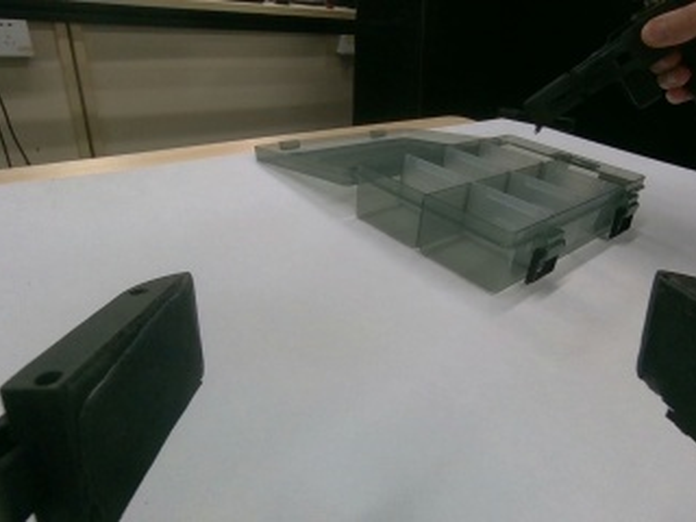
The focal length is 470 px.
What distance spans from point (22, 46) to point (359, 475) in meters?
1.434

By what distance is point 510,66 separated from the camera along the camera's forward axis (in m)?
1.183

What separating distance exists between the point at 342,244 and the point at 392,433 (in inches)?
5.97

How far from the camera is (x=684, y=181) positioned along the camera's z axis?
0.498 meters

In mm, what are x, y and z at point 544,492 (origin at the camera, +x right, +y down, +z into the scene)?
(70, 82, 163)

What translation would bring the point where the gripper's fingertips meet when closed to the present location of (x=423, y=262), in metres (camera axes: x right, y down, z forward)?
(0.033, -0.007, 0.185)

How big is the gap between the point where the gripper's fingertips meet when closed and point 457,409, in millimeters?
103

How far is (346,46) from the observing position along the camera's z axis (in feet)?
5.841

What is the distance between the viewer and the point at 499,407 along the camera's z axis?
19.7cm

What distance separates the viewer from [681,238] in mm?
368

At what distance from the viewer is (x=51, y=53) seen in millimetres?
1239

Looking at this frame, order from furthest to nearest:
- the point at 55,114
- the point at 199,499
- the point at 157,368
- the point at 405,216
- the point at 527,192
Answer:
the point at 55,114 > the point at 527,192 > the point at 405,216 > the point at 199,499 > the point at 157,368

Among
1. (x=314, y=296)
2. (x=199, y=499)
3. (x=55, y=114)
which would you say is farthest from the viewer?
(x=55, y=114)

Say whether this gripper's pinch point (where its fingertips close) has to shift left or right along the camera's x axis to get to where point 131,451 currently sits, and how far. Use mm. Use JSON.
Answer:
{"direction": "left", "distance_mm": 46}

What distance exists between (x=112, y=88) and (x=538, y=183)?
4.524ft

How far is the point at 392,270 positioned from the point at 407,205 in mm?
45

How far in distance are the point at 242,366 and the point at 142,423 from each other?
137 mm

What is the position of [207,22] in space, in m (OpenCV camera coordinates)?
(-0.410, -0.700, 1.401)

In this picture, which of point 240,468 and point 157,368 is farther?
point 240,468

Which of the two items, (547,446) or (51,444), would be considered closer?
(51,444)

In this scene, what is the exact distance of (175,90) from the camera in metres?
1.473

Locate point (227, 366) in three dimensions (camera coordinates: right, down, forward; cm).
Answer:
(-5.2, 4.6, 20.6)

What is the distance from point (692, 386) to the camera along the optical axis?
0.249 feet

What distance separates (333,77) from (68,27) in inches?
34.64

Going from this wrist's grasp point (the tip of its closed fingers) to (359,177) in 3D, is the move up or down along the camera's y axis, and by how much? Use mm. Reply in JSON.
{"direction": "up", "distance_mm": 66}

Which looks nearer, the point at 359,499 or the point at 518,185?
the point at 359,499

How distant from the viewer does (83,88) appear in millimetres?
1320
